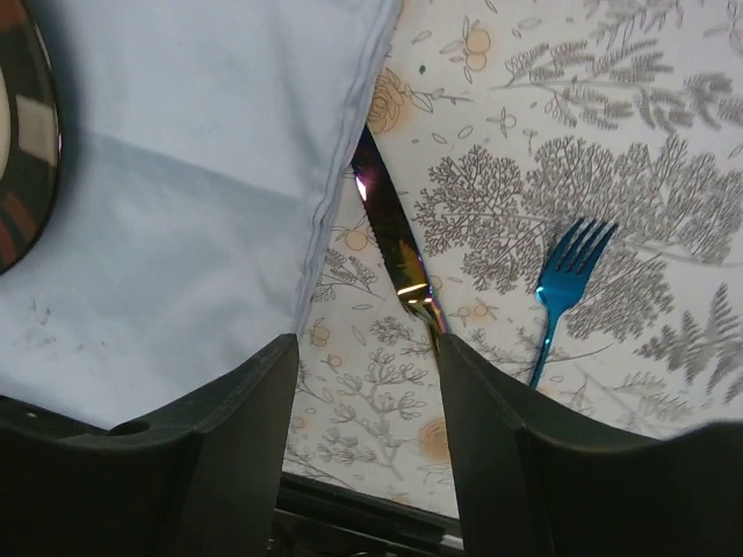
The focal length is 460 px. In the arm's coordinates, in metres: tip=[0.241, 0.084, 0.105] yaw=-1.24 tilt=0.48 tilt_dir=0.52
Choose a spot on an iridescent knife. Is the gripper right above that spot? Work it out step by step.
Iridescent knife: pixel (403, 261)
Where the gripper would land: (388, 250)
Error right in the picture ≈ 0.008 m
Error up in the picture ≈ -0.005 m
Picture right, in the arm's axes = (cos(yaw), sin(yaw)) = (cos(-1.24), sin(-1.24)) = (0.325, -0.946)
Picture up, in the arm's axes = (-sin(yaw), cos(yaw)) = (0.946, 0.325)
Move = error right × picture right + error up × picture up = 0.008 × (0.325, -0.946) + (-0.005) × (0.946, 0.325) = (-0.002, -0.009) m
Target = tip + move = (0.241, 0.084) + (-0.002, -0.009) = (0.239, 0.075) m
Length of the move = √((-0.002)² + (-0.009)²) = 0.009 m
Lined up (within 0.02 m)? 0.009 < 0.02, so yes
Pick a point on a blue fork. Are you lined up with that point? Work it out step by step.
Blue fork: pixel (563, 279)
Where the gripper would land: (388, 250)
Error right in the picture ≈ 0.090 m
Error up in the picture ≈ -0.013 m
Picture right, in the arm's axes = (cos(yaw), sin(yaw)) = (cos(-1.24), sin(-1.24)) = (0.325, -0.946)
Picture up, in the arm's axes = (-sin(yaw), cos(yaw)) = (0.946, 0.325)
Move = error right × picture right + error up × picture up = 0.090 × (0.325, -0.946) + (-0.013) × (0.946, 0.325) = (0.017, -0.089) m
Target = tip + move = (0.241, 0.084) + (0.017, -0.089) = (0.258, -0.005) m
Length of the move = √(0.017² + (-0.089)²) = 0.091 m
Lined up (within 0.02 m)? 0.091 ≥ 0.02, so no
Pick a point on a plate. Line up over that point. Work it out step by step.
Plate: pixel (29, 122)
Where the gripper would land: (388, 250)
Error right in the picture ≈ -0.163 m
Error up in the picture ≈ 0.065 m
Picture right, in the arm's axes = (cos(yaw), sin(yaw)) = (cos(-1.24), sin(-1.24)) = (0.325, -0.946)
Picture up, in the arm's axes = (-sin(yaw), cos(yaw)) = (0.946, 0.325)
Move = error right × picture right + error up × picture up = -0.163 × (0.325, -0.946) + 0.065 × (0.946, 0.325) = (0.009, 0.175) m
Target = tip + move = (0.241, 0.084) + (0.009, 0.175) = (0.250, 0.259) m
Length of the move = √(0.009² + 0.175²) = 0.175 m
Already lined up (within 0.02 m)? 0.175 ≥ 0.02, so no
